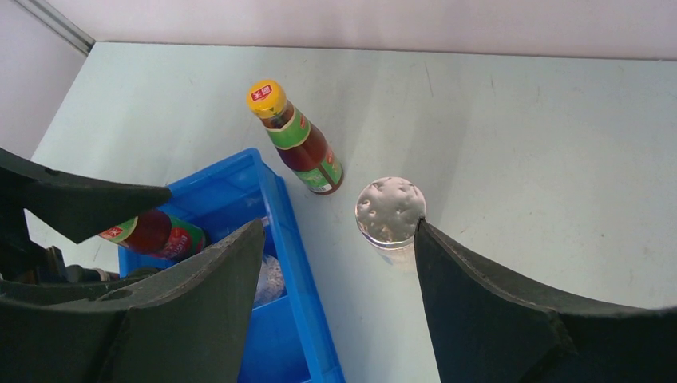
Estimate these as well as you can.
depth from camera for the pale table at column 519, row 120
A rough figure will do. Tell me briefly.

Around 0.42 m.

Any idea how far the spot at column 186, row 163 is from the silver screw cap at column 390, row 211? A rough figure will do. Tell me briefly.

I'd say 0.39 m.

distance camera the silver screw cap at column 390, row 211
A rough figure will do. Tell me briefly.

Its depth is about 0.27 m.

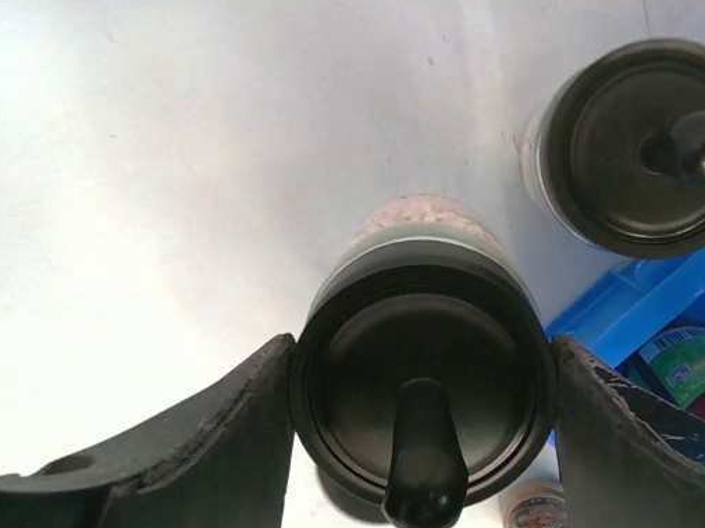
depth from camera for the spot at column 18, row 261
A rough figure will do. Tell me briefly.

Around 0.33 m.

Any idea how far the spot at column 38, row 488 is from the spot at column 391, row 368? A rough figure will do. Tell me briefly.

I'd say 0.08 m.

distance camera the spot at column 391, row 368
A rough figure will do. Tell me briefly.

Its depth is about 0.13 m.

